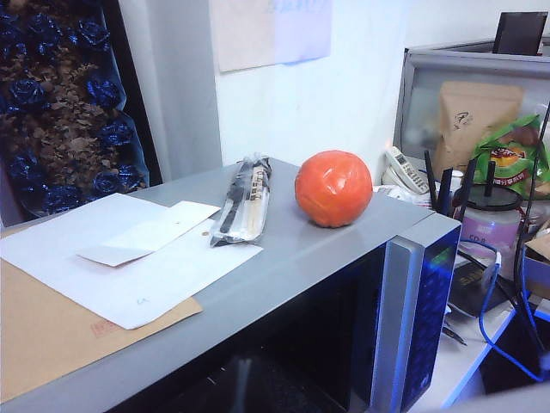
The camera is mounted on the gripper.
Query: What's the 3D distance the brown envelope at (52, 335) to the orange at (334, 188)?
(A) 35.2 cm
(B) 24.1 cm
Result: B
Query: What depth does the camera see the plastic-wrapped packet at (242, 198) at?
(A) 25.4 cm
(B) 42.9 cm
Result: B
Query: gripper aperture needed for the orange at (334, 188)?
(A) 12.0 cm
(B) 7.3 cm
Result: B
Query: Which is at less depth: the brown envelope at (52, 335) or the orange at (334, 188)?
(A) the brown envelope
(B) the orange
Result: A
